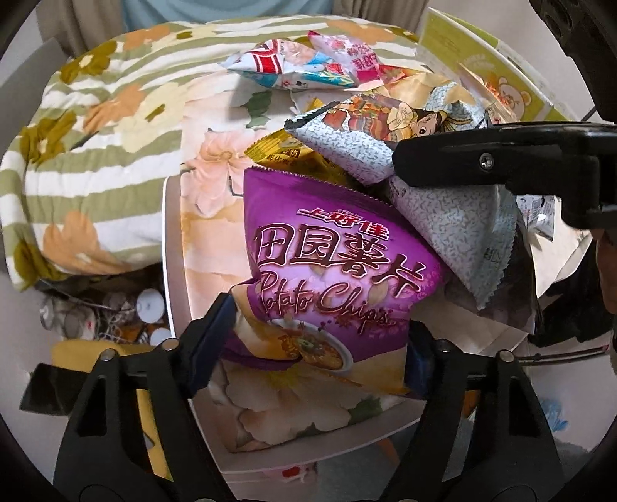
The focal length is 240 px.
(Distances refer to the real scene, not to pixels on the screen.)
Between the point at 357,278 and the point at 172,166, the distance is 47.7 cm.
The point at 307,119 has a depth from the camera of 9.4 cm.
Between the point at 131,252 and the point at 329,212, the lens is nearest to the point at 329,212.
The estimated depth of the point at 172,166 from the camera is 41.7 cm.
